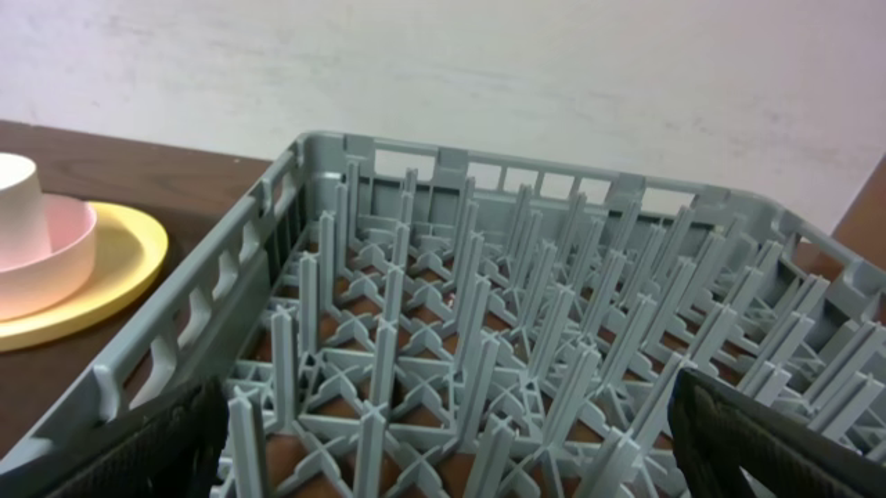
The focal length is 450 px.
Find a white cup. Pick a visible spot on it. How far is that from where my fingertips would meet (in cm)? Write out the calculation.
Where the fingertips would meet: at (437, 412), depth ≈ 9.5 cm
White cup: at (25, 246), depth ≈ 29.6 cm
Forward = object depth - fingertip depth = 29.6 - 9.5 = 20.1 cm
Right of the fingertips ≈ -27.4 cm
Down from the fingertips ≈ -3.5 cm
Straight-line distance = √(forward² + right² + down²) = √(20.1² + (-27.4)² + (-3.5)²) = 34.2 cm
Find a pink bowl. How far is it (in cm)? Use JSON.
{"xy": [38, 282], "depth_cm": 29.4}
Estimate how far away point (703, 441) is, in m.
0.08
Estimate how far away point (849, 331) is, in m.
0.35
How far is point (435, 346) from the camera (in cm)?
32.3
